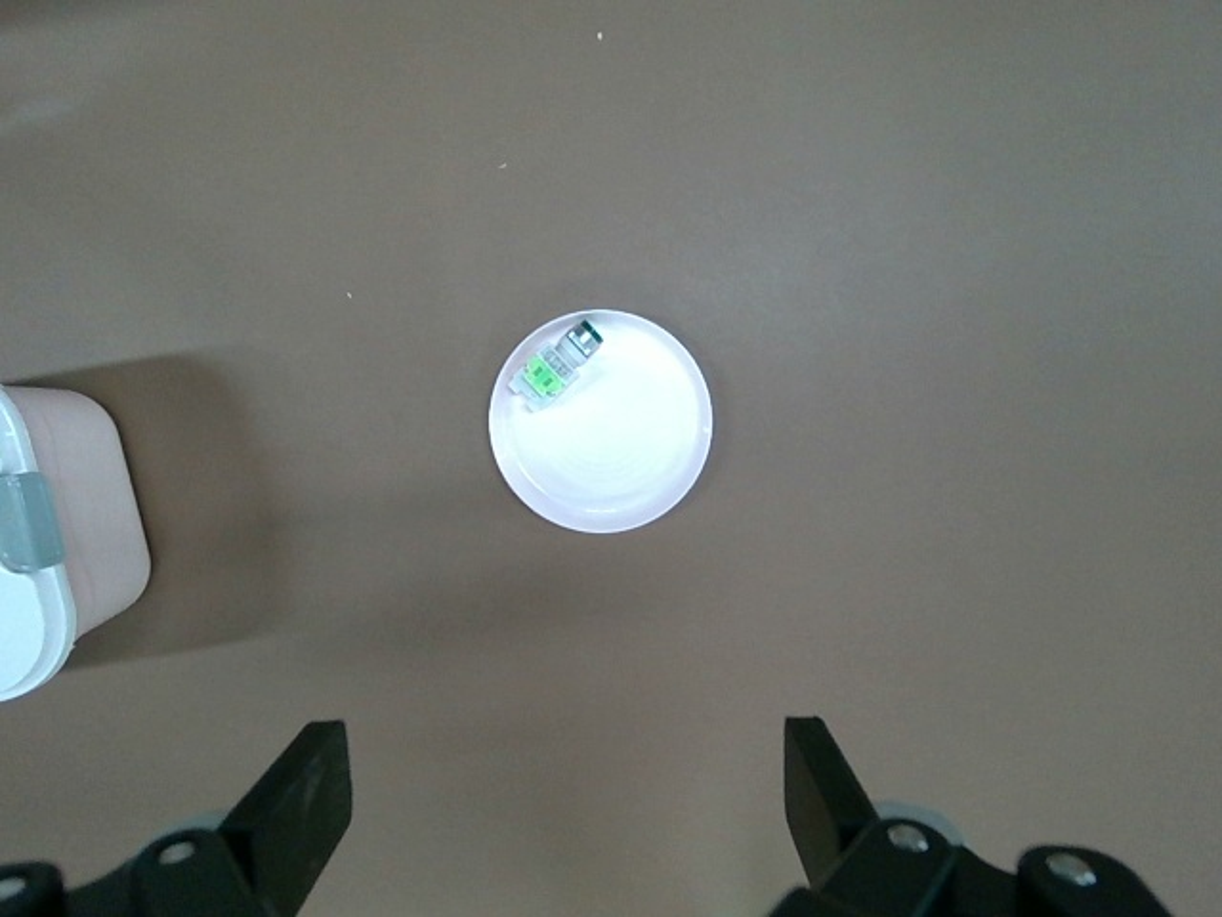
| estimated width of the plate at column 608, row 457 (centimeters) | 18 |
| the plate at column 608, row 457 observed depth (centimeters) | 63 |
